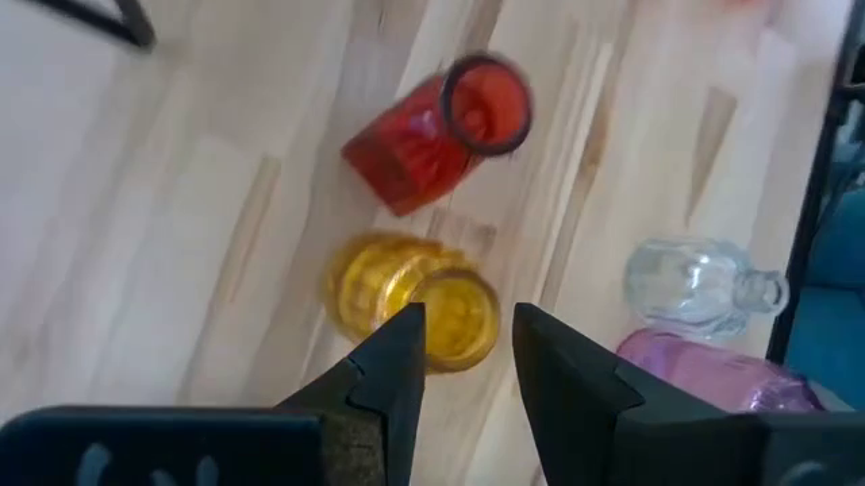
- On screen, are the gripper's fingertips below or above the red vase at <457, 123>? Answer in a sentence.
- The gripper's fingertips appear below the red vase at <457, 123> in the image.
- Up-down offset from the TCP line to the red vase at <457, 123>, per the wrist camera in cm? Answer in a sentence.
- To line the gripper up with the red vase at <457, 123> in its own frame, it must move 4.4 cm up.
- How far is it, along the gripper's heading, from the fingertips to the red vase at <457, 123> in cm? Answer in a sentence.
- In the gripper's forward direction, the gap from the tips to the red vase at <457, 123> measures 6.1 cm.
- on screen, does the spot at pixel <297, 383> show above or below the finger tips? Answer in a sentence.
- The spot at pixel <297, 383> appears below the finger tips in the shot.
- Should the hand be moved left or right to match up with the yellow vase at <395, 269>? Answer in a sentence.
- To bring the tool in line with the yellow vase at <395, 269>, nudge it left.
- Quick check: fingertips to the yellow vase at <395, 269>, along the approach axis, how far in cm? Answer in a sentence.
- In the pointing direction, the distance still to close between the jaws and the yellow vase at <395, 269> is 5.5 cm.
